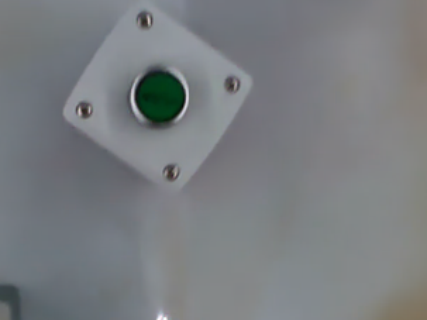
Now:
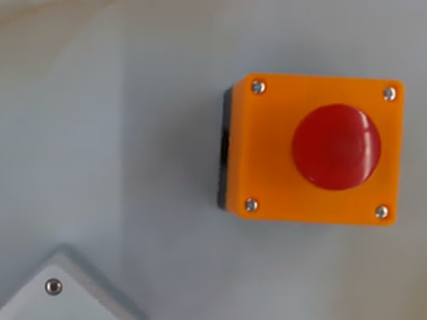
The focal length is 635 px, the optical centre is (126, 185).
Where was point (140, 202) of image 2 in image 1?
out of view
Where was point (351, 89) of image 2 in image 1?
out of view
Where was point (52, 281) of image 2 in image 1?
[142, 17]
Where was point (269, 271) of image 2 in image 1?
[335, 26]
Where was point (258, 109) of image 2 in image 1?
out of view
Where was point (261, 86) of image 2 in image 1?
out of view
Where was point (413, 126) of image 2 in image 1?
out of view
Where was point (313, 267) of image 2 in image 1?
[377, 16]
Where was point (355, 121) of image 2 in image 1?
out of view
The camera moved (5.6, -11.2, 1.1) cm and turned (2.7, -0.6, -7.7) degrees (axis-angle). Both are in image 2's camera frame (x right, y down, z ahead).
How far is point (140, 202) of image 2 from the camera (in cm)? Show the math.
Same point in image 1: out of view, so can't triangulate
Depth by eye ≈ 37.6 cm
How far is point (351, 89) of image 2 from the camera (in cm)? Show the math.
Same point in image 1: out of view, so can't triangulate
Depth by eye ≈ 31.3 cm
